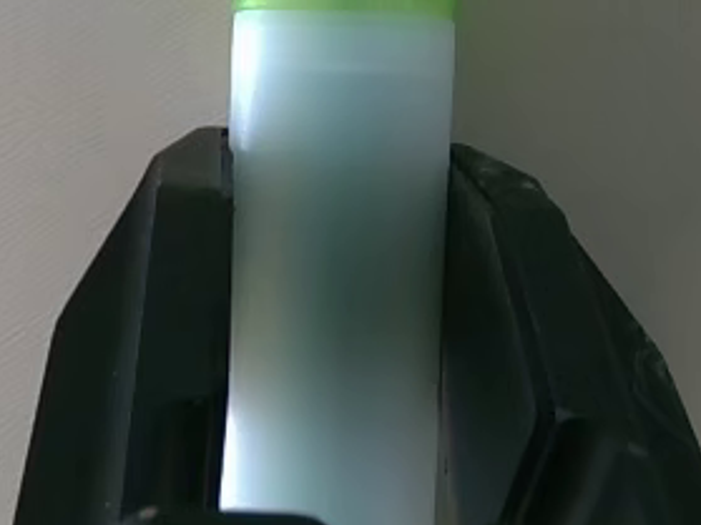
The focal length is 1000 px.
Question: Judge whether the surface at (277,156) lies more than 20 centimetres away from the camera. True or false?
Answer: false

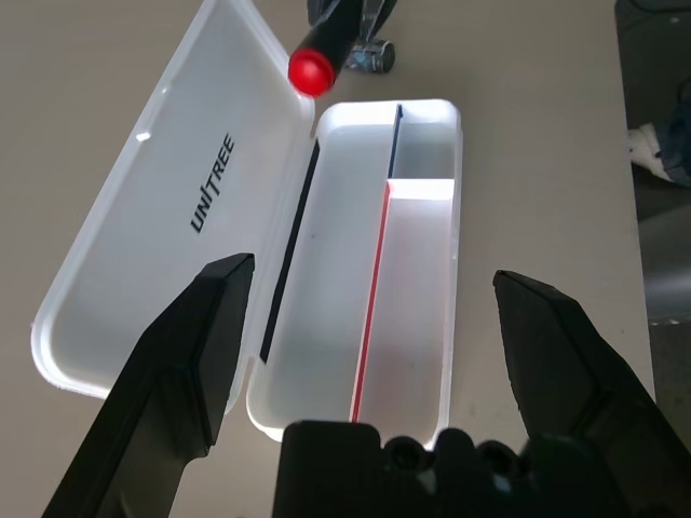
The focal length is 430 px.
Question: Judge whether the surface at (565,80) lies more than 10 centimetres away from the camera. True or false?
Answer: true

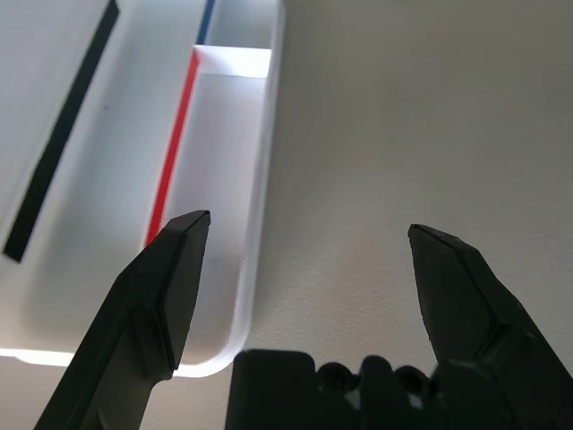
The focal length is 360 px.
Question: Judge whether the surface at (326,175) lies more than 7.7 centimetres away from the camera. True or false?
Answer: true

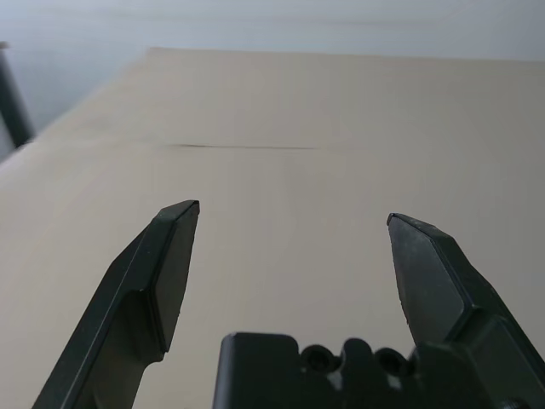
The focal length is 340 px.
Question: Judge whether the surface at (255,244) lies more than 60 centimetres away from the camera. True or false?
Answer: false

